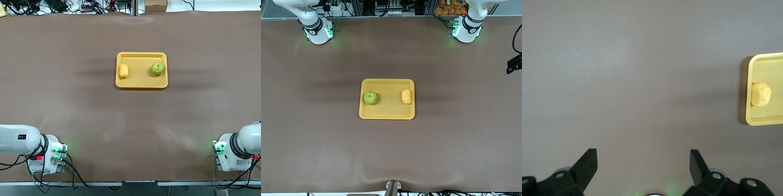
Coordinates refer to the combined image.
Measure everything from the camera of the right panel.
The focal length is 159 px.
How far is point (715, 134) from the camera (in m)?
0.612
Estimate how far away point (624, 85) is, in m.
0.575
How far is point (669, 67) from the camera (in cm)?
56.2
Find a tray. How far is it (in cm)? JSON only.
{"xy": [766, 65], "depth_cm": 56.5}
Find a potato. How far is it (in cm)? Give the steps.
Pixel: (760, 94)
Opposite edges: (760, 82), (760, 107)
Apparent size = 107 - 82 = 25 px
Actual size ≈ 8.9 cm
Depth = focal length * actual size / apparent size = 159 * 8.9 / 25 = 56.6 cm
